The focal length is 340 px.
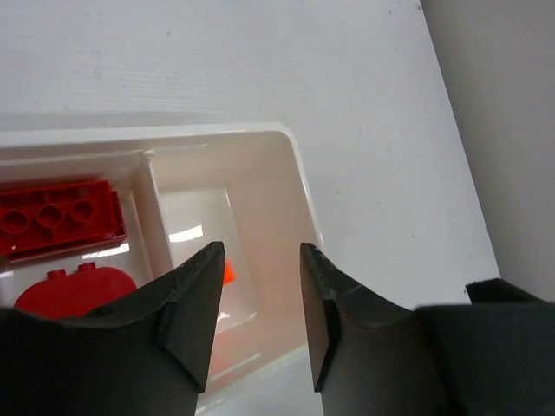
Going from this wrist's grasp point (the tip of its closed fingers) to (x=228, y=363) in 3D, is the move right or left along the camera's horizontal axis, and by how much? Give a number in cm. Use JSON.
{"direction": "left", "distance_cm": 2.3}

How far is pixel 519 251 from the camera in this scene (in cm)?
51.3

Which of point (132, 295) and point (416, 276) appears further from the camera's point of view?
point (416, 276)

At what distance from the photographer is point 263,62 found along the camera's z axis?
347 mm

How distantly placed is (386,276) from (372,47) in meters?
0.305

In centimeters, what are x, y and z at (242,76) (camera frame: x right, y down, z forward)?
(-3.6, -13.3, 33.0)

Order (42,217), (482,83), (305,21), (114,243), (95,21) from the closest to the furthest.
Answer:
(42,217)
(114,243)
(95,21)
(305,21)
(482,83)

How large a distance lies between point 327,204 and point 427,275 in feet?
0.557

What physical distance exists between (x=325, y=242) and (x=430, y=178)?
0.703 feet

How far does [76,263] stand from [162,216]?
78mm

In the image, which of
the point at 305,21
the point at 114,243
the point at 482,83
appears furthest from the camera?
the point at 482,83

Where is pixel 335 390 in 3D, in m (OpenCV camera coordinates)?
(0.011, 0.036, 0.068)

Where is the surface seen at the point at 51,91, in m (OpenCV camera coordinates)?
(-0.162, -0.087, 0.239)

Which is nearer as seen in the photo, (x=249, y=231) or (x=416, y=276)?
(x=249, y=231)

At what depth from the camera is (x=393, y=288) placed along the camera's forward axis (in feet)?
1.240

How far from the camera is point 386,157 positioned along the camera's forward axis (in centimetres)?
42.0

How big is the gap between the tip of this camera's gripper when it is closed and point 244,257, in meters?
0.141

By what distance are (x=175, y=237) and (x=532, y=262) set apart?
52.1cm

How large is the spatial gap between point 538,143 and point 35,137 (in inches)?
23.00

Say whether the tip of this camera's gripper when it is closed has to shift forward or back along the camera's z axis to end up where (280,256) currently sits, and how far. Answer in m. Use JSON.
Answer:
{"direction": "forward", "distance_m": 0.099}

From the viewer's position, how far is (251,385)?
0.174 m

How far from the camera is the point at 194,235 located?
0.880 ft

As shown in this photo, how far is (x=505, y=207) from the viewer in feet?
1.712

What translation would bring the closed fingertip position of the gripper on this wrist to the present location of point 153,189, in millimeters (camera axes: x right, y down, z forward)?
(-66, -30, 44)

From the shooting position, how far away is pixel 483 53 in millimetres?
524

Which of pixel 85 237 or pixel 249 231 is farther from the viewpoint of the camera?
pixel 249 231

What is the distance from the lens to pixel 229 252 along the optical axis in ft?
0.920
